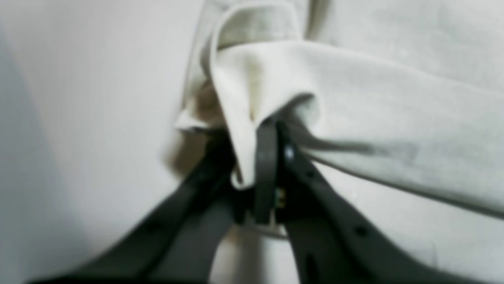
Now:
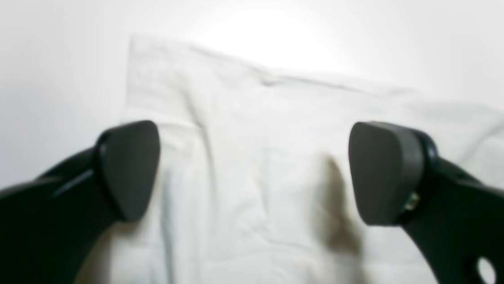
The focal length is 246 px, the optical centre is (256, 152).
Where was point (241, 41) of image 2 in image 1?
out of view
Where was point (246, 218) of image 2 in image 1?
[461, 2]
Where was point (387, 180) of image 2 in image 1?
on the gripper
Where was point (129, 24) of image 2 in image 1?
out of view
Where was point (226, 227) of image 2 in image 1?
[436, 6]
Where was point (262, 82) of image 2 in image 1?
out of view
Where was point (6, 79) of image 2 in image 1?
out of view
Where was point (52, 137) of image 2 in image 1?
out of view
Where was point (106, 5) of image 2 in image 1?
out of view
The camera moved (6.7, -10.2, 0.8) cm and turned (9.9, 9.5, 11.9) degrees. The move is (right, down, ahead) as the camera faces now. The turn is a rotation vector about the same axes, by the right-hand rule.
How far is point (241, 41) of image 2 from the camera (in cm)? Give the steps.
Same point in image 1: out of view, so can't triangulate
Depth by eye ≈ 14.7 cm
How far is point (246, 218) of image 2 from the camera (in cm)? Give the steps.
Same point in image 1: (461, 2)
Lens distortion: small
Corrected for the turn = (461, 2) rotated by (-9.9, -9.5, -11.9) degrees = (362, 39)
Shift in y = 39 - 218 = -179 px
Pixels from centre = 39 - 152 = -113 px
Depth = (focal length × move down - pixels from centre × move ahead) / shift = (246 × (-10.2) - (-113) × 0.8) / (-179) = (-2509.2 - (-90.4)) / (-179) = -2418.8 / (-179) = 13.5 cm
